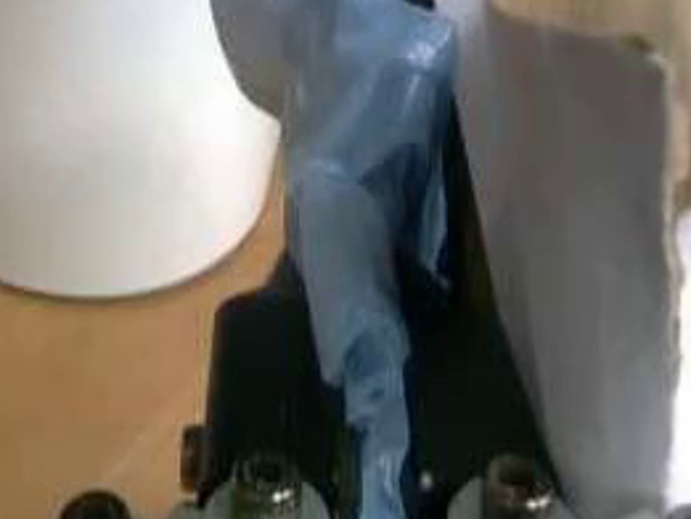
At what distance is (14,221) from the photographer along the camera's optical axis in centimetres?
56.7

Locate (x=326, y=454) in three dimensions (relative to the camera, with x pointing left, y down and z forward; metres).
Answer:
(0.002, 0.018, 0.104)

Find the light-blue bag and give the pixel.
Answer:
[348,297]

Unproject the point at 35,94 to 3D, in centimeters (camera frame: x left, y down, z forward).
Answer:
(19.3, -7.7, 52.1)

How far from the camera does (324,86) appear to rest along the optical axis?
0.376 ft

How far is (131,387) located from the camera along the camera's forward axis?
0.590 metres

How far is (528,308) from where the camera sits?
0.109m

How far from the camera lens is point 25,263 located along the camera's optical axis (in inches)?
22.94

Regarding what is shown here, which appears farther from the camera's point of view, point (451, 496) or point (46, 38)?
point (46, 38)

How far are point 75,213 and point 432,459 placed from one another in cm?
50.3

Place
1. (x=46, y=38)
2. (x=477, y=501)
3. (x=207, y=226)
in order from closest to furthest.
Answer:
(x=477, y=501) → (x=46, y=38) → (x=207, y=226)

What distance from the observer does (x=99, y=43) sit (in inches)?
20.09

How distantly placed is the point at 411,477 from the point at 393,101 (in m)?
0.036

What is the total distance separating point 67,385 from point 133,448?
60mm

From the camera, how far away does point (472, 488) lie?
3.93 inches

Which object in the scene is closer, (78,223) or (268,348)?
(268,348)

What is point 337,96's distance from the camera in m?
0.113

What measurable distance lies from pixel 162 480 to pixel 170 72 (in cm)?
19.5
